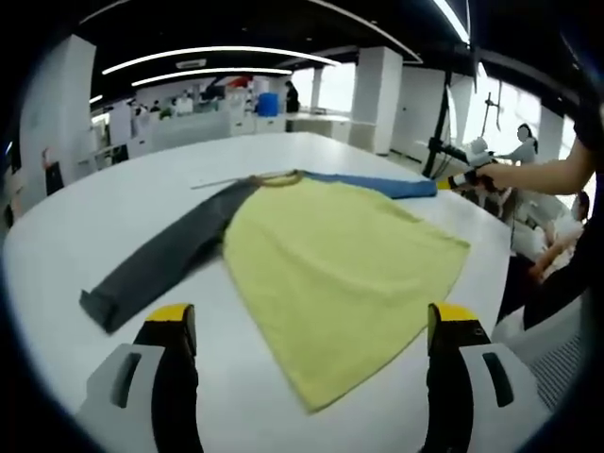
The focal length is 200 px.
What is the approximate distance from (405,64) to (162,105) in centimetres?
675.5

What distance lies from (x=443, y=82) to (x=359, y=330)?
5.31m

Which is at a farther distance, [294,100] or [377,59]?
[294,100]

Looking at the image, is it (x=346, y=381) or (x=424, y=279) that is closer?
(x=346, y=381)

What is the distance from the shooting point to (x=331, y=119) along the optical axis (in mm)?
2864

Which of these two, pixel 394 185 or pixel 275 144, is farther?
pixel 275 144

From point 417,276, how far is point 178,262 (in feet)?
1.06

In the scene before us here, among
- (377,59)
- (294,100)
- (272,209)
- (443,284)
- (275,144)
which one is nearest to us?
(443,284)

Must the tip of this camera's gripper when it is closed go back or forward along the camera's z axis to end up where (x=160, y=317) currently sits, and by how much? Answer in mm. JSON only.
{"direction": "back", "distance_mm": 54}

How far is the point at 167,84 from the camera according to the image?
373.0 cm

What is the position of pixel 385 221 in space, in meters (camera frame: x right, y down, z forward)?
(0.141, -0.002, 0.358)

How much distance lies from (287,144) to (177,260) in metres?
0.73

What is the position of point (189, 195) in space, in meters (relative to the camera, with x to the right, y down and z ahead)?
(-0.266, -0.059, 0.383)

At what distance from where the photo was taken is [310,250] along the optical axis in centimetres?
27.5

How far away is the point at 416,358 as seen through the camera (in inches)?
5.76

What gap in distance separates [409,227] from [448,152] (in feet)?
1.91

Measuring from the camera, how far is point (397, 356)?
0.496 feet

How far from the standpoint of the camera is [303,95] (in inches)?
215.35

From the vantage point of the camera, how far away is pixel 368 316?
0.19 meters

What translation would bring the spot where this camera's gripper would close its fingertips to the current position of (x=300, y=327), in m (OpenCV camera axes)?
(-0.007, 0.052, 0.053)

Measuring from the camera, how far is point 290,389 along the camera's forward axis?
123 mm

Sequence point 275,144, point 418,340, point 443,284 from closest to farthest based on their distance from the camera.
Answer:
point 418,340 < point 443,284 < point 275,144

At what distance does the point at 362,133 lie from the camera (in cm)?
381.4

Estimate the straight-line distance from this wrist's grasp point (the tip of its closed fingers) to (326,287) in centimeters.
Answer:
10.4

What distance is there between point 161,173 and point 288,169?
1.368ft

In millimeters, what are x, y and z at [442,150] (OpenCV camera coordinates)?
(576, -314, 698)

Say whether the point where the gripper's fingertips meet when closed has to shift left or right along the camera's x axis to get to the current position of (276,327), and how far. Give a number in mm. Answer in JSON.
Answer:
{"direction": "left", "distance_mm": 30}
